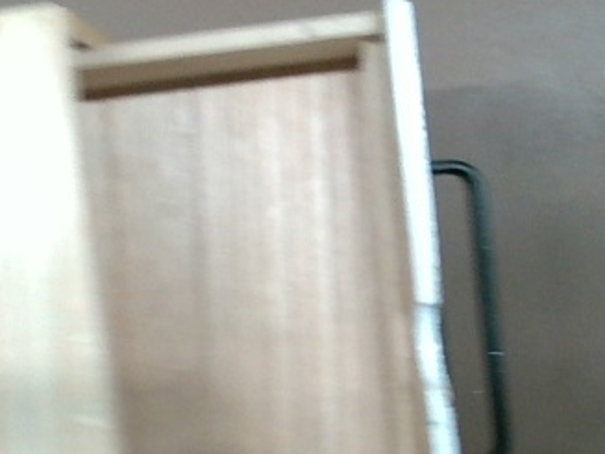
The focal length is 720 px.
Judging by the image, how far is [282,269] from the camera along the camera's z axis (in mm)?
391

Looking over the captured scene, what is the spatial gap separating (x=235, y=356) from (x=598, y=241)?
0.275 metres

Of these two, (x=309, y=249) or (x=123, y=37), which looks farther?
(x=123, y=37)

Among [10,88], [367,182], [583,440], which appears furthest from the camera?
[583,440]

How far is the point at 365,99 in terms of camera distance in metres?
0.386

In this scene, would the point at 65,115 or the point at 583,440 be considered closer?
the point at 65,115

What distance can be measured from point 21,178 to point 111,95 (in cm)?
10.1

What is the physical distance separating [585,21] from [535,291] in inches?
7.47

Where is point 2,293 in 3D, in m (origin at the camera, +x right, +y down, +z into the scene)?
(-0.134, 0.030, 0.315)

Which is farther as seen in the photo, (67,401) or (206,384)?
(206,384)

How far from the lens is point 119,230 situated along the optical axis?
1.298 feet

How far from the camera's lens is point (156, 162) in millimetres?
396

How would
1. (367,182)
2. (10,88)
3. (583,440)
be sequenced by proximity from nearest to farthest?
(10,88)
(367,182)
(583,440)

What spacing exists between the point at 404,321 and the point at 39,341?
0.181 m

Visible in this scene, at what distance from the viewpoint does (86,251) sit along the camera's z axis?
0.318 meters

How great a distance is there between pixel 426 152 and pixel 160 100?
203 millimetres

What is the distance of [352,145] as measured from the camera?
38.9 centimetres

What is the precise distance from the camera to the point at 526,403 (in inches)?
19.96

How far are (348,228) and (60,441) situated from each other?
18.1 cm

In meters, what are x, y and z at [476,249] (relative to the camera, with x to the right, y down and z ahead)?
(0.122, 0.016, 0.507)

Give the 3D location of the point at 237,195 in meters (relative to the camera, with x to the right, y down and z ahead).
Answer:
(-0.036, -0.017, 0.393)

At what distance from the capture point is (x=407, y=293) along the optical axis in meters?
0.358

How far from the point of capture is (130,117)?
15.62 inches
